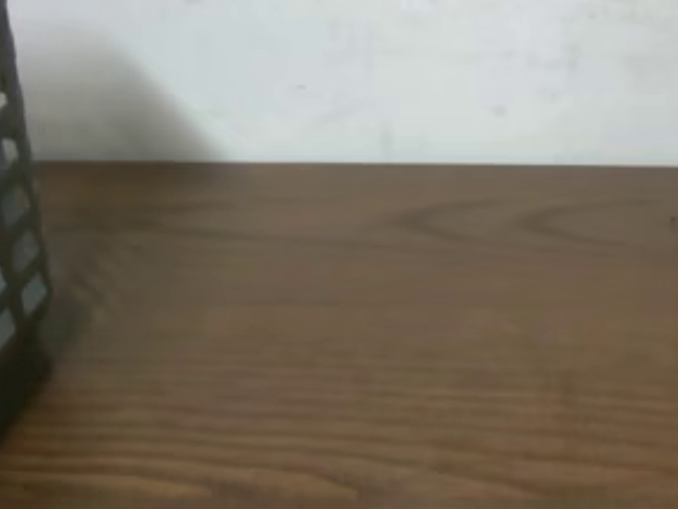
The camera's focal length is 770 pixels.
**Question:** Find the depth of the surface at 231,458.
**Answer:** ~349 millimeters

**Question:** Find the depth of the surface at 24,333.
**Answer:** ~388 millimeters

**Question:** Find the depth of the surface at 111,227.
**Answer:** ~559 millimeters

